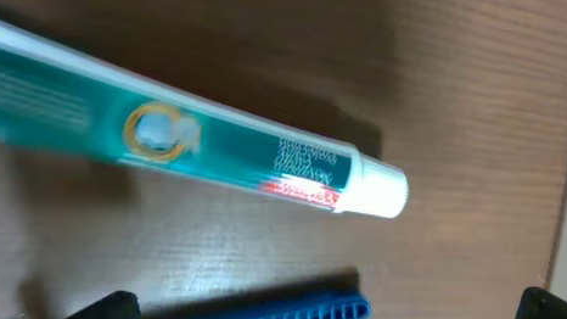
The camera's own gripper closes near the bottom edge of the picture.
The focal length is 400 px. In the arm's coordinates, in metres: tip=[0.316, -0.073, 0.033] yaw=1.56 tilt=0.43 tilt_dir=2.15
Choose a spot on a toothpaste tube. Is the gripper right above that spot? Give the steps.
Toothpaste tube: pixel (22, 91)
Going straight down, the gripper lands at: (268, 239)
Gap right in the picture ≈ -0.063 m
Gap up in the picture ≈ 0.050 m
Picture right, in the arm's axes = (cos(yaw), sin(yaw)) = (cos(1.56), sin(1.56)) = (0.011, 1.000)
Picture up, in the arm's axes = (-sin(yaw), cos(yaw)) = (-1.000, 0.011)
Move = gap right · picture right + gap up · picture up = -0.063 · (0.011, 1.000) + 0.050 · (-1.000, 0.011) = (-0.051, -0.062) m
Goal = tip + move = (0.316, -0.073) + (-0.051, -0.062) = (0.265, -0.135) m
Length of the move = √((-0.051)² + (-0.062)²) = 0.080 m
Lined up (within 0.02 m)? 0.080 ≥ 0.02, so no
